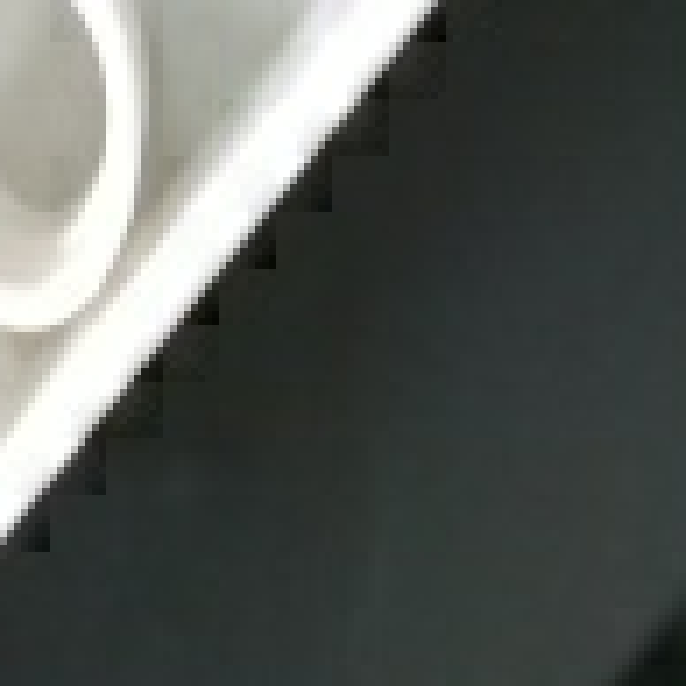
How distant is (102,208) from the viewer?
0.157 metres

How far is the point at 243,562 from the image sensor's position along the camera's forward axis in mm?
193

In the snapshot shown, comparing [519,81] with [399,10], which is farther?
[519,81]

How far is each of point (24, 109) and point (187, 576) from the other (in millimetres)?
53

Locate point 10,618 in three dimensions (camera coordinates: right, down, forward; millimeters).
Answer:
(-58, 27, 189)

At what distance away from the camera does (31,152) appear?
0.578ft

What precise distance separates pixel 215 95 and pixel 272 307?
0.88 inches

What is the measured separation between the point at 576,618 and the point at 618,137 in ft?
0.158

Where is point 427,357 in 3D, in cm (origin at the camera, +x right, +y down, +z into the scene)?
(1.4, 0.1, 19.3)

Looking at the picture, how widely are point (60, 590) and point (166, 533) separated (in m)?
0.019

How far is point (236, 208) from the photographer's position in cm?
15.7

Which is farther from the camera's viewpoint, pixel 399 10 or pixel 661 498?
pixel 661 498

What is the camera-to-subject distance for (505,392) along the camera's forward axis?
196mm

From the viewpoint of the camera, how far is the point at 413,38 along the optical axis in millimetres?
185

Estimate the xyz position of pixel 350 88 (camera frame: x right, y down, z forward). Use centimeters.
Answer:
(0.1, -2.0, 15.7)

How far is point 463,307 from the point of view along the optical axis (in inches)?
7.59

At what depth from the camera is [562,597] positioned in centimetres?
20.3

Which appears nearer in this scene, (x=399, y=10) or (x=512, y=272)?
(x=399, y=10)

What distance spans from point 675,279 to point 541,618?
40 millimetres

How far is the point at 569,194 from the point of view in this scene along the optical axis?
0.633ft

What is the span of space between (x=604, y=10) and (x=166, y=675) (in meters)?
0.097
